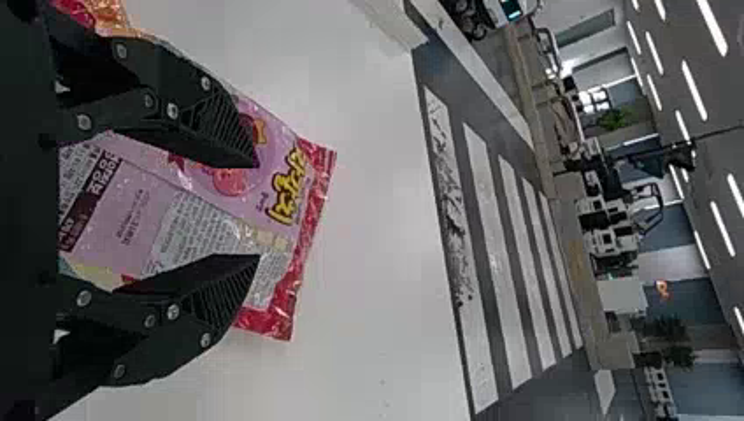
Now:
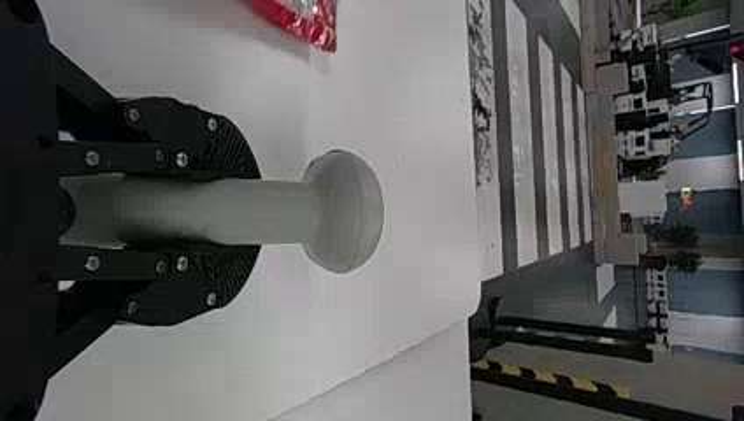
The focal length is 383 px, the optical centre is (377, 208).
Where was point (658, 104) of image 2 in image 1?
[616, 204]
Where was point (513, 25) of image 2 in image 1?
[474, 150]
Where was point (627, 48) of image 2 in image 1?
[577, 158]
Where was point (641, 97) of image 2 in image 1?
[599, 199]
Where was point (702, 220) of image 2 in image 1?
[684, 310]
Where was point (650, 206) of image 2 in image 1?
[631, 303]
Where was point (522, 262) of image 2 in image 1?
[515, 382]
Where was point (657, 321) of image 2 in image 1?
out of view
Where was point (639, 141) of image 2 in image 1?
[606, 239]
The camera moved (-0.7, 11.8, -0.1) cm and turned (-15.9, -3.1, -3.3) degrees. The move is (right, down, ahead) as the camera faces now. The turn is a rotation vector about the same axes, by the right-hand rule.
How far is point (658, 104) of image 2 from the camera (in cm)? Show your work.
Same point in image 1: (616, 204)
Lens distortion: small
With the camera's turn undone = (616, 204) rotated by (15.9, 3.1, 3.3) degrees = (659, 108)
Disparity in y = 108 − 104 = 4 px, too small to triangulate
Depth by eye ≈ 812.2 cm
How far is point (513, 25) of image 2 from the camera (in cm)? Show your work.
Same point in image 1: (474, 150)
Lens distortion: small
With the camera's turn undone = (474, 150) rotated by (15.9, 3.1, 3.3) degrees = (513, 39)
Disparity in y = 39 − 25 = 14 px
Pixels from centre = 39 − 208 = -169 px
Depth = (focal length × move down − pixels from centre × move ahead) / disparity = (383 × 11.8 − (-169) × (-0.1)) / 14 = (4519.4 − 16.9) / 14 = 4502.5 / 14 = 321.6 cm
